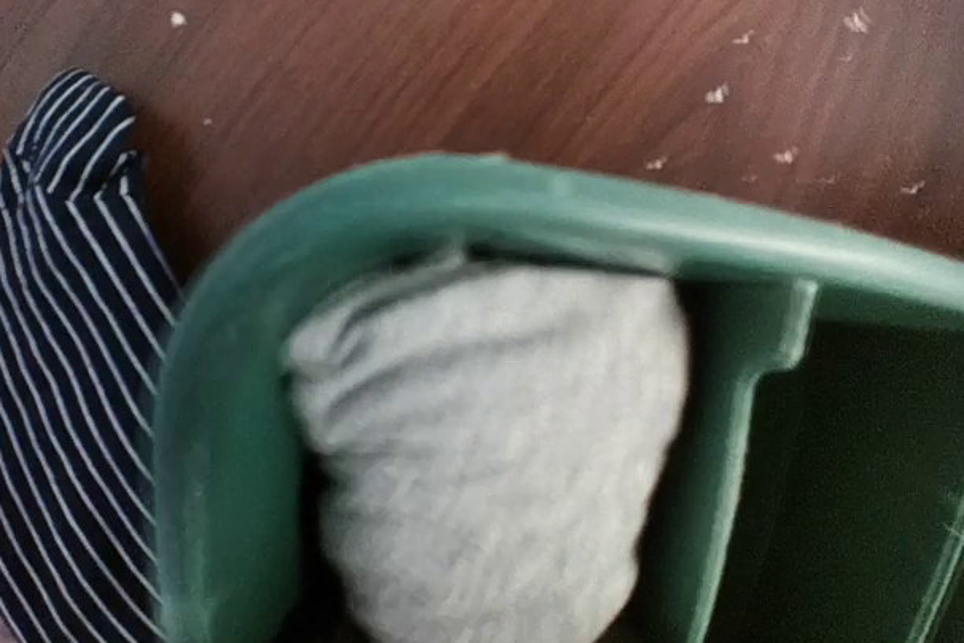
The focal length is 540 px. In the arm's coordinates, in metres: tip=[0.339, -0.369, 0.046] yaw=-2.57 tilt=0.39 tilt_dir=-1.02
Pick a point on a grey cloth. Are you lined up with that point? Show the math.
Grey cloth: pixel (489, 408)
Spot straight below the gripper: (475, 516)
Error right in the picture ≈ 0.002 m
Error up in the picture ≈ 0.044 m
Picture right, in the arm's axes = (cos(yaw), sin(yaw)) = (cos(-2.57), sin(-2.57)) = (-0.841, -0.541)
Picture up, in the arm's axes = (-sin(yaw), cos(yaw)) = (0.541, -0.841)
Move = error right × picture right + error up × picture up = 0.002 × (-0.841, -0.541) + 0.044 × (0.541, -0.841) = (0.022, -0.038) m
Target = tip + move = (0.339, -0.369) + (0.022, -0.038) = (0.361, -0.407) m
Distance to move = √(0.022² + (-0.038)²) = 0.044 m
Lined up (within 0.02 m)? 0.044 ≥ 0.02, so no
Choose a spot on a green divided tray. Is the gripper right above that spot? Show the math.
Green divided tray: pixel (796, 455)
Spot straight below the gripper: (475, 516)
Error right in the picture ≈ 0.101 m
Error up in the picture ≈ 0.007 m
Picture right, in the arm's axes = (cos(yaw), sin(yaw)) = (cos(-2.57), sin(-2.57)) = (-0.841, -0.541)
Picture up, in the arm's axes = (-sin(yaw), cos(yaw)) = (0.541, -0.841)
Move = error right × picture right + error up × picture up = 0.101 × (-0.841, -0.541) + 0.007 × (0.541, -0.841) = (-0.081, -0.061) m
Target = tip + move = (0.339, -0.369) + (-0.081, -0.061) = (0.258, -0.430) m
Distance to move = √((-0.081)² + (-0.061)²) = 0.101 m
Lined up (within 0.02 m)? 0.101 ≥ 0.02, so no
